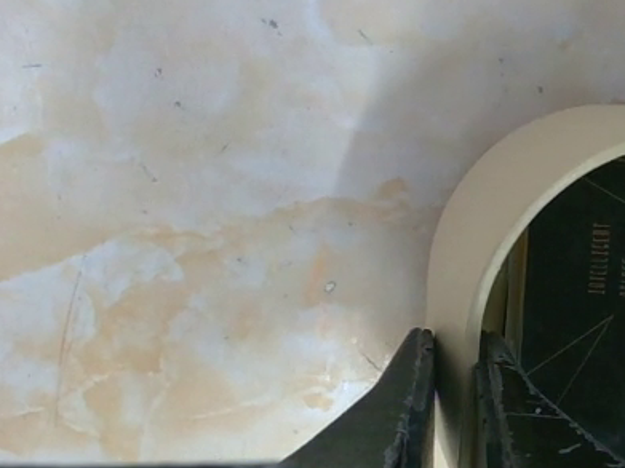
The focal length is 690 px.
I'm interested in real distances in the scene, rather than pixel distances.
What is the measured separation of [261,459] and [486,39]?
102 mm

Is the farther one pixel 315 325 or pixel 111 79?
pixel 315 325

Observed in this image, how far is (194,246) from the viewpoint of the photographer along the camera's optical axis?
15.1 centimetres

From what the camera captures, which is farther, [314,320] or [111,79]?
[314,320]

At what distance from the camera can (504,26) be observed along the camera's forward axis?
0.14m

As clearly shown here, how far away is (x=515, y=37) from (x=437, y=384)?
0.250 feet

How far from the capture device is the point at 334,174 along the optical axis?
150 millimetres

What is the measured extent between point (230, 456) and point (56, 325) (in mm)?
49

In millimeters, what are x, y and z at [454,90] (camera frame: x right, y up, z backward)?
(31, 31, -147)

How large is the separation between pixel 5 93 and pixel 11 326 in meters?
0.05

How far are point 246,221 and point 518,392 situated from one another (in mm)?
71

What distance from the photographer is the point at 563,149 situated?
12.3cm

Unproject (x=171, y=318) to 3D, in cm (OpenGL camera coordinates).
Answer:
(-2.9, -1.8, -15.5)

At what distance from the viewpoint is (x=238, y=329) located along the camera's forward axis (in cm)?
15.8

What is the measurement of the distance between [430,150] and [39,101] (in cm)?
7.6

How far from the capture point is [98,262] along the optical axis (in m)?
0.15

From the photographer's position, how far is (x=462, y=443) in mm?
131

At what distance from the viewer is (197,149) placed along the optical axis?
0.475 ft

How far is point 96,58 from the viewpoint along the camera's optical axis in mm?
138

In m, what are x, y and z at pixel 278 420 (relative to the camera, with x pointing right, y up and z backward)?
(-0.007, -0.044, -0.167)
